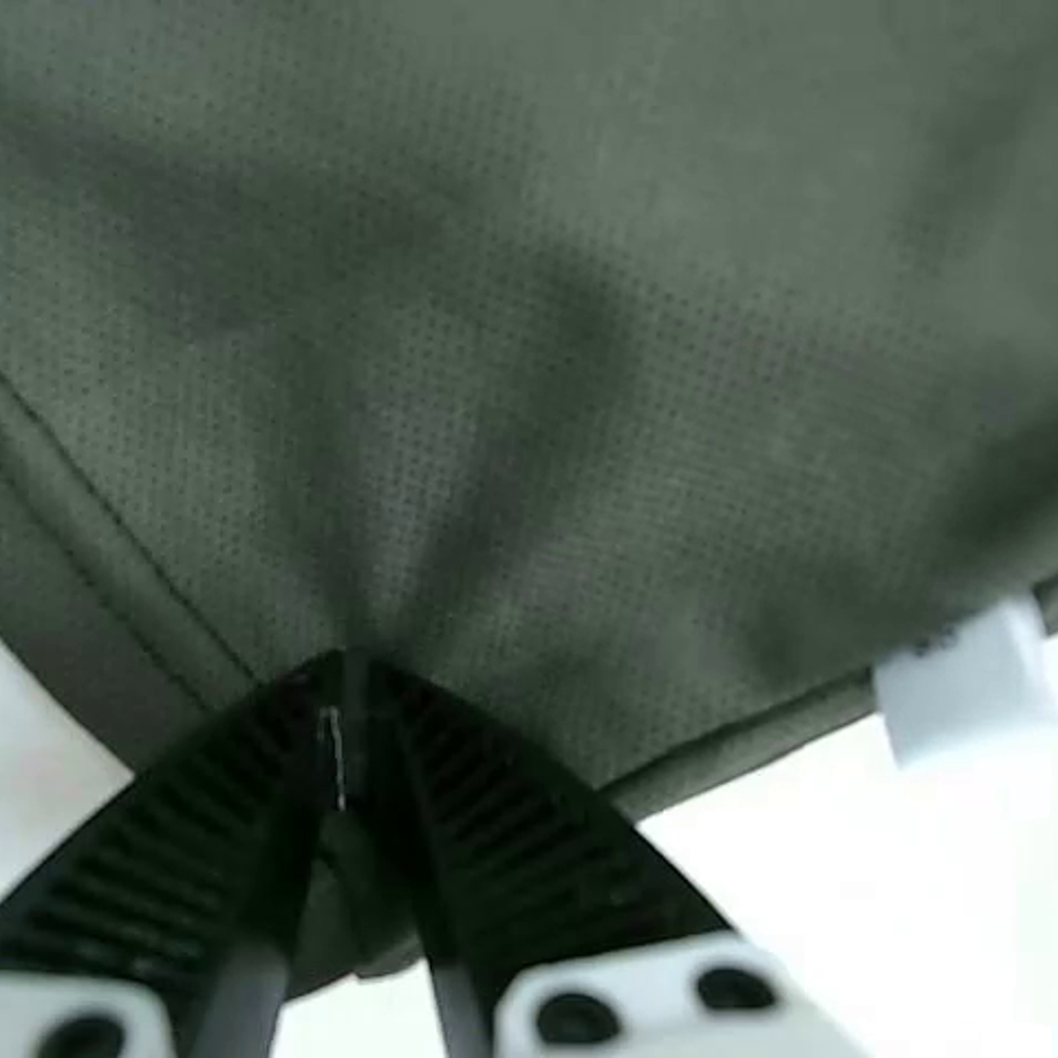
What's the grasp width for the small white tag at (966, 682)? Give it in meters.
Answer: 0.013
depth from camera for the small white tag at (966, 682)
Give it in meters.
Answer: 0.117
